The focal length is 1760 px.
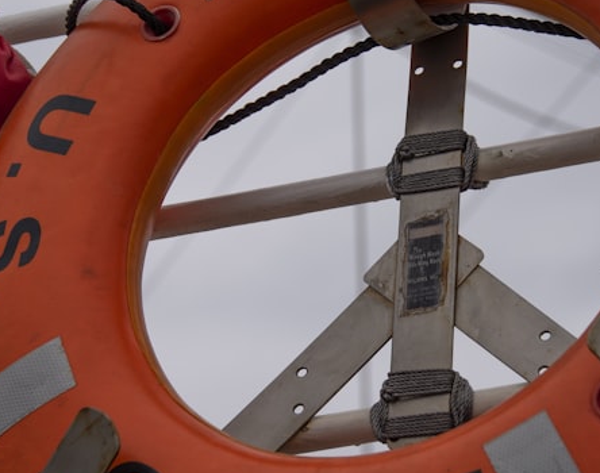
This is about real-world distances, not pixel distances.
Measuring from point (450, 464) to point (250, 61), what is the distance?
0.47 meters

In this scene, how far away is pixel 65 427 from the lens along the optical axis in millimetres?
1341

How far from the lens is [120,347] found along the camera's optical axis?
1.38 meters

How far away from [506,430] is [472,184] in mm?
358

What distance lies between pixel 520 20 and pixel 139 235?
398mm

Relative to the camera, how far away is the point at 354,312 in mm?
1484

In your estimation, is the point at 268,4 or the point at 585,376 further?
the point at 268,4

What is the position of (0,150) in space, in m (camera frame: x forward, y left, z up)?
(1.52, 0.26, 0.07)

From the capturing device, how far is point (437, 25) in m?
1.54

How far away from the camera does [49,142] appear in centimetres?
149

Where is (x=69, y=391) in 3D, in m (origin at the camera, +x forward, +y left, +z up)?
(1.36, 0.18, -0.12)

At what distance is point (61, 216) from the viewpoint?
1446 mm

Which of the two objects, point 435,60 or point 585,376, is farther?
point 435,60

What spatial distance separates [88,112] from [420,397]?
374mm

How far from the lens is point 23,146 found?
150cm

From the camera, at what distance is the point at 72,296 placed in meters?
1.40

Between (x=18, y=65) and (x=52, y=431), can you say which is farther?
(x=18, y=65)

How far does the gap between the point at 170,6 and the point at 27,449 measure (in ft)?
1.40

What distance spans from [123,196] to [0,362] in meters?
0.18

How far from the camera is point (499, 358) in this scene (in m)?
1.40

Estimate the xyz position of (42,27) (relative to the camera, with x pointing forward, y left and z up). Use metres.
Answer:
(1.71, 0.25, 0.20)
